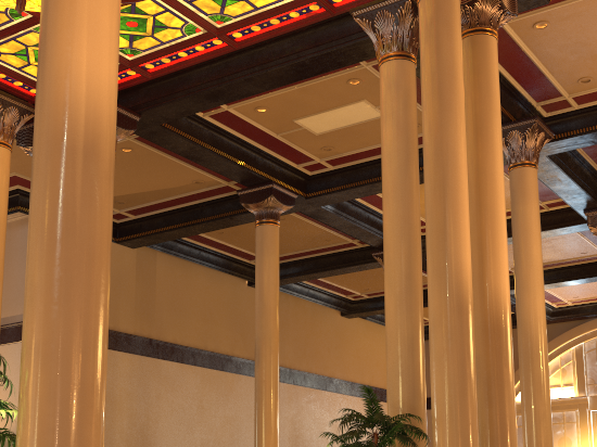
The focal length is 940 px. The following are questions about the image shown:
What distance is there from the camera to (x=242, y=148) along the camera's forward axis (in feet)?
43.5

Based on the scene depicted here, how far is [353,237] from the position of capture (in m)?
16.5

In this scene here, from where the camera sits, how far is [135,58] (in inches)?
428

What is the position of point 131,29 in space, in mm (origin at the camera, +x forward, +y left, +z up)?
(10273, 1766, 2017)

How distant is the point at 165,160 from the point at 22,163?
2.06 m

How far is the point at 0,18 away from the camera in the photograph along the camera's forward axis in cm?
1004

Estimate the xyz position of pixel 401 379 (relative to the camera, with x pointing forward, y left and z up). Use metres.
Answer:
(8.19, -0.93, -1.37)

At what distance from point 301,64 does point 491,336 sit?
4.05 metres

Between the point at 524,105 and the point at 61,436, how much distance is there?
950cm

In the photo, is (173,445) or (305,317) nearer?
(173,445)

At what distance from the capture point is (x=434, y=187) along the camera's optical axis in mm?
7546

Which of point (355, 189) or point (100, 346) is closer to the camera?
point (100, 346)

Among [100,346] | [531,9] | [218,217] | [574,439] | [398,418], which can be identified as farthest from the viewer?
[574,439]

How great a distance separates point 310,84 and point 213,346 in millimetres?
8211

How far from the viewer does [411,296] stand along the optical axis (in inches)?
331

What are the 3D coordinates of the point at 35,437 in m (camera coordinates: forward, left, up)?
(3.69, 1.02, -0.85)

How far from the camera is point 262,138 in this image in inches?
516

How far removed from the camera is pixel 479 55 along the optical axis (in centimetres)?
862

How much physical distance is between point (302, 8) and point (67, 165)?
6259 mm

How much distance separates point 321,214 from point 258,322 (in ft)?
8.38

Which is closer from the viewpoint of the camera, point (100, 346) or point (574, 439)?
point (100, 346)

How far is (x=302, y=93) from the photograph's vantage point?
38.8 ft

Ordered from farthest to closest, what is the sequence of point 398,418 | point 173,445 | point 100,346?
point 173,445, point 398,418, point 100,346
